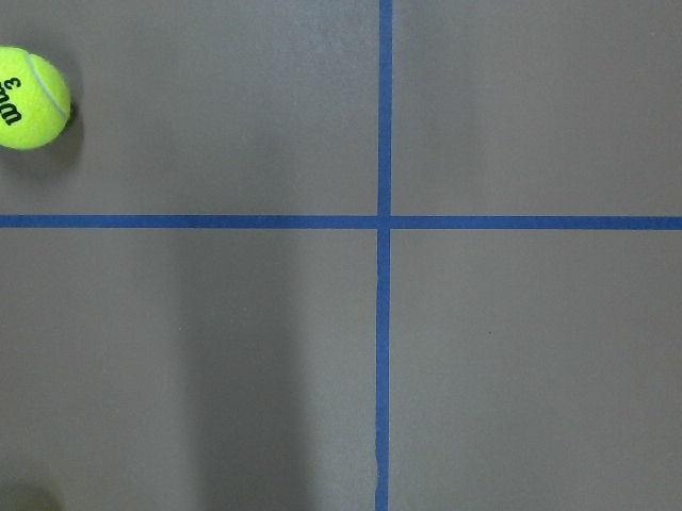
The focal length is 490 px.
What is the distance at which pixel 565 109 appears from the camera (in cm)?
37.3

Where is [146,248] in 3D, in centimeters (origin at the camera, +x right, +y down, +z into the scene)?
(-15.1, -0.4, 38.1)

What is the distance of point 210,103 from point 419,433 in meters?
0.300

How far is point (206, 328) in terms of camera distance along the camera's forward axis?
0.380m

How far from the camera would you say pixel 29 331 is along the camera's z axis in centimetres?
38.3

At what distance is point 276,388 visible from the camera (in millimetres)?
380

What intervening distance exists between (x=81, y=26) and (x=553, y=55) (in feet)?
1.190

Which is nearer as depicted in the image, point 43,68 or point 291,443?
point 43,68

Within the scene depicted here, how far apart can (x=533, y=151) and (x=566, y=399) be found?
0.627 feet

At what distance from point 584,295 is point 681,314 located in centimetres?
7.5

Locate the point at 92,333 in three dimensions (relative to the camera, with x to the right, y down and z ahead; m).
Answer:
(-0.194, 0.062, 0.382)

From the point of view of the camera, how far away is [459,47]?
0.374m

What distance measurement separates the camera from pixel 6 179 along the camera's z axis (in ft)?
1.251

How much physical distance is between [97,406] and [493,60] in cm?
40.6

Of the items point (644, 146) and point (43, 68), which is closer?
point (43, 68)

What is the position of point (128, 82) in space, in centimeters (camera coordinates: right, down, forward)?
(-16.4, -13.2, 37.8)

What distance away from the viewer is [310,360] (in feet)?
1.244

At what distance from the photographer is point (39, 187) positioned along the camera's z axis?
381 mm

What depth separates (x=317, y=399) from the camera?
14.93 inches

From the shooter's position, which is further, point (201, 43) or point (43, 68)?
point (201, 43)

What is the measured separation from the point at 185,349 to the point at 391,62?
0.272 meters
